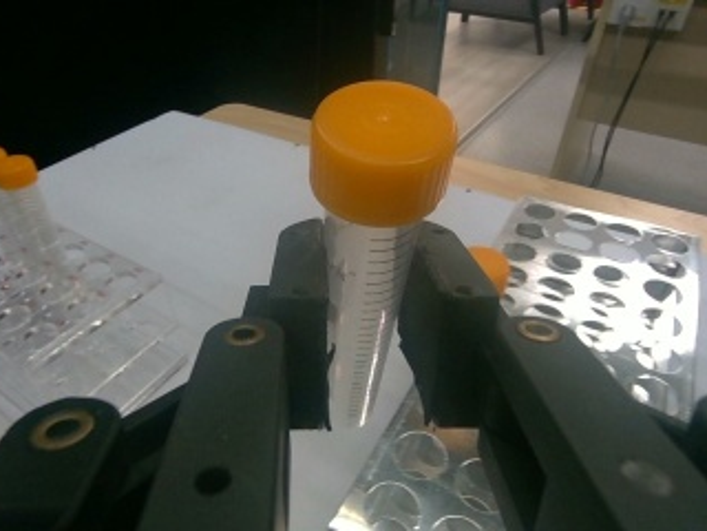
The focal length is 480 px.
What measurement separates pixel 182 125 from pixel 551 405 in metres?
0.60

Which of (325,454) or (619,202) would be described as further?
(619,202)

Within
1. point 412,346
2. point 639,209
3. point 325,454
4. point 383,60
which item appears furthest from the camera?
point 383,60

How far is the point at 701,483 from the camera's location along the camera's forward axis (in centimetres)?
4.9

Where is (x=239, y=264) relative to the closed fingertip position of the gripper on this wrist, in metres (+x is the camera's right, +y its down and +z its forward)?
(-0.093, -0.007, 0.264)

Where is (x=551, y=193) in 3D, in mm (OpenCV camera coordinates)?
(202, -74, 501)

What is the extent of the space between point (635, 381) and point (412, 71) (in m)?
1.80

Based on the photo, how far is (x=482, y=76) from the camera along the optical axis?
2.90 m

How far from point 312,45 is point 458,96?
1.36 metres

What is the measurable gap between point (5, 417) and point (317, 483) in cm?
18.6

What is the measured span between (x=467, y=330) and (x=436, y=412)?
0.02 m

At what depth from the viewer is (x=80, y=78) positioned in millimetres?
885

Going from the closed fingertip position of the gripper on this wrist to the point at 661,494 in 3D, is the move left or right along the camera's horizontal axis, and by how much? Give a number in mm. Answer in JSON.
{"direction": "right", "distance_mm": 27}

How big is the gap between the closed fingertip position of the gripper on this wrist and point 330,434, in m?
0.17

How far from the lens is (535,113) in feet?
8.10

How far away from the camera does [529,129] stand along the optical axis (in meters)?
2.31

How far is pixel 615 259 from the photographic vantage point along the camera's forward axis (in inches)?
10.48

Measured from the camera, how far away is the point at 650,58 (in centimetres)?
130.9

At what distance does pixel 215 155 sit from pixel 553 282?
388 millimetres

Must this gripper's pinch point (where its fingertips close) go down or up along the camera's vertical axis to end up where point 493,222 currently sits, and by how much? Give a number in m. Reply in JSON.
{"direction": "up", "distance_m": 0.044}

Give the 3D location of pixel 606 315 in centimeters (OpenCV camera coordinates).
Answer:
(12.0, 2.4, 23.4)

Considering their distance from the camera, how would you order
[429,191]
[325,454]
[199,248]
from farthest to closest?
[199,248] > [325,454] > [429,191]

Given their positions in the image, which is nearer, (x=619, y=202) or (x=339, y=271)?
(x=339, y=271)

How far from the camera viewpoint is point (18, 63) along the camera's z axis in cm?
77.4

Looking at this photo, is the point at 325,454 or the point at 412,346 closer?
the point at 412,346

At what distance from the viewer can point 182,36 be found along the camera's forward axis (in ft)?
3.55

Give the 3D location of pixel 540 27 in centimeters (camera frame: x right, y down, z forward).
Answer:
(123.1, -157.3, 322.6)
